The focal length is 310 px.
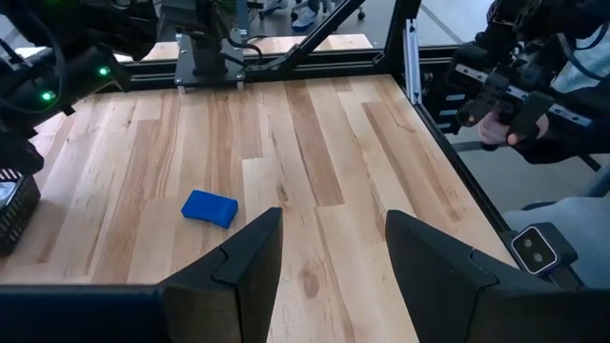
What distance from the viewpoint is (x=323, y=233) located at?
38.5 cm

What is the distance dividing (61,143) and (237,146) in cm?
26.6

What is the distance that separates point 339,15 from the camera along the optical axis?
534 mm

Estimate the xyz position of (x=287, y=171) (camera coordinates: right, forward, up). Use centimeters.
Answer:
(-2.8, 44.9, 0.3)

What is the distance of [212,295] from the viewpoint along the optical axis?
5.0 centimetres

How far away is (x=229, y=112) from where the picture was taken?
0.533 meters

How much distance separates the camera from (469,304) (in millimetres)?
61

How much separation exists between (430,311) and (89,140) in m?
0.545

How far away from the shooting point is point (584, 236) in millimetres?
666

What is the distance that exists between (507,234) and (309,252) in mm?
253

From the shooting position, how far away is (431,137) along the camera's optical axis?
514mm

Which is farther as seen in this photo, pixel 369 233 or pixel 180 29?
pixel 180 29

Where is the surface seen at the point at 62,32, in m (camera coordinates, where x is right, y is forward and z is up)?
(-0.231, 0.288, 0.133)

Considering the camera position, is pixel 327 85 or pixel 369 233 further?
pixel 327 85

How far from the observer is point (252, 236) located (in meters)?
0.082

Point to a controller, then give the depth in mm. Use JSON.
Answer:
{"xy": [515, 114], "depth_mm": 368}

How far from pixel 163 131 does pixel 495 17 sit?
677mm

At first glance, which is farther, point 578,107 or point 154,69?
point 154,69
